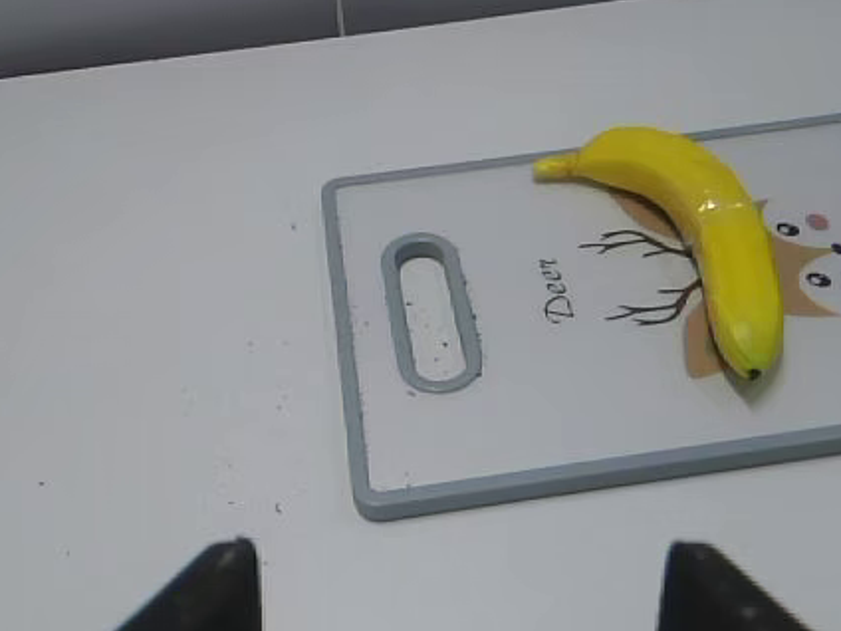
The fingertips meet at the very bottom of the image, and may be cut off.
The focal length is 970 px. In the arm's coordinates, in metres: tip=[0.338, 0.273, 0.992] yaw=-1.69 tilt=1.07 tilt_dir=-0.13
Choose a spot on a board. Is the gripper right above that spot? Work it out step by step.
Board: at (494, 425)
Spot straight below the gripper: below the picture
Offset right in the picture ≈ 0.027 m
Offset up in the picture ≈ 0.209 m
Picture right, in the arm's axes = (cos(yaw), sin(yaw)) = (cos(-1.69), sin(-1.69)) = (-0.119, -0.993)
Picture up, in the arm's axes = (-sin(yaw), cos(yaw)) = (0.993, -0.119)
Move = offset right × picture right + offset up × picture up = 0.027 × (-0.119, -0.993) + 0.209 × (0.993, -0.119) = (0.204, -0.052) m
New position = tip + move = (0.338, 0.273) + (0.204, -0.052) = (0.542, 0.221) m
Distance to move = √(0.204² + (-0.052)²) = 0.211 m
Lined up (within 0.02 m)? 0.211 ≥ 0.02, so no
